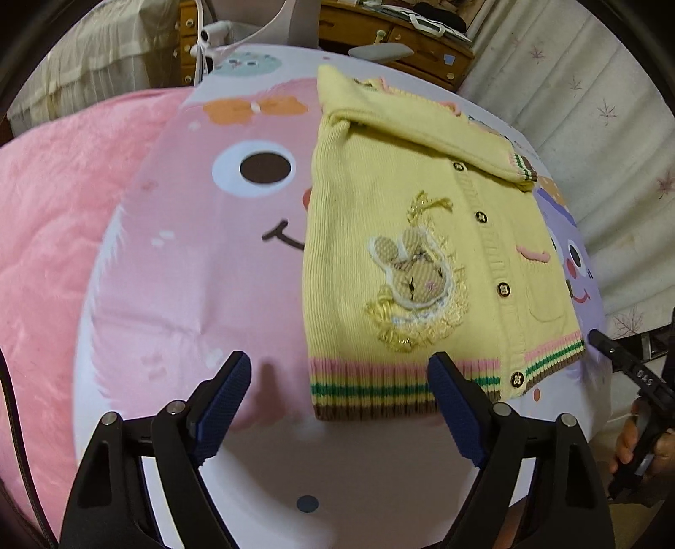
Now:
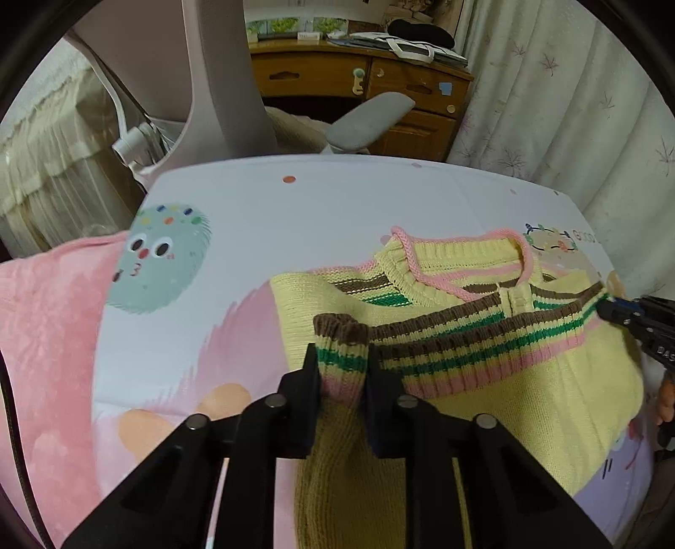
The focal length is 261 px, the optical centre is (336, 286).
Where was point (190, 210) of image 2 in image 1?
[268, 56]
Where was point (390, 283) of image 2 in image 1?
[373, 87]
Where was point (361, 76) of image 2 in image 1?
[382, 36]
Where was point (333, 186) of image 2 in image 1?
[350, 65]
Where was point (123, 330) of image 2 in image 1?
[221, 80]
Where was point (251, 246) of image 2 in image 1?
[304, 69]
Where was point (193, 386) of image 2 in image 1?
[264, 94]
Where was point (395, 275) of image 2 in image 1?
[376, 85]
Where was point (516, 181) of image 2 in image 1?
[474, 104]
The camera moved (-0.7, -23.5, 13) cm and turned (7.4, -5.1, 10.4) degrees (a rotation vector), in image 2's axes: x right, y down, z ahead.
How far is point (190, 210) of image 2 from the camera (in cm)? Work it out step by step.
In image 1: (268, 56)
Lens distortion: too large to triangulate
Estimated depth ~ 20.8 cm
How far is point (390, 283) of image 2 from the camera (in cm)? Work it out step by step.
In image 1: (373, 87)
Lens distortion: too large to triangulate
Estimated depth ~ 17.0 cm
